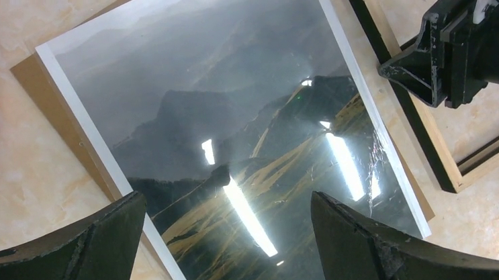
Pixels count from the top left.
Estimate how far the plain brown backing board at (29, 70) sits to the left or right of the gripper tips. Spell it out.
Left by twenty centimetres.
Quick check: fingertips to the plain brown backing board at (29, 70), along the approach axis, how far? Spell it out.
Seventeen centimetres.
